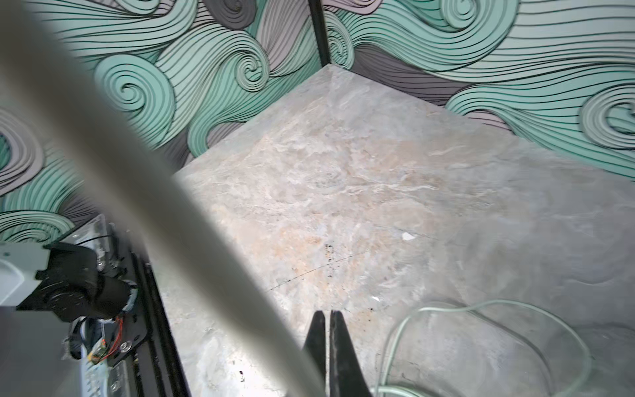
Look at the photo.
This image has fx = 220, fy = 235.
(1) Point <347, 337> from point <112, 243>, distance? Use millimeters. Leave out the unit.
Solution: 676
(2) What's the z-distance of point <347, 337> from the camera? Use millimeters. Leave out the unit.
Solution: 74
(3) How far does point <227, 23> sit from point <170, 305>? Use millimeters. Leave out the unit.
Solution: 626
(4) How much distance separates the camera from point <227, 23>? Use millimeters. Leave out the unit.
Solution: 573
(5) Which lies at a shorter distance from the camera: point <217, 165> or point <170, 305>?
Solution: point <170, 305>
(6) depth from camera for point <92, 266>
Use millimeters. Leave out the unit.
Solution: 358
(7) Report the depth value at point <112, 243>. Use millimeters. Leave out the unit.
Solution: 519
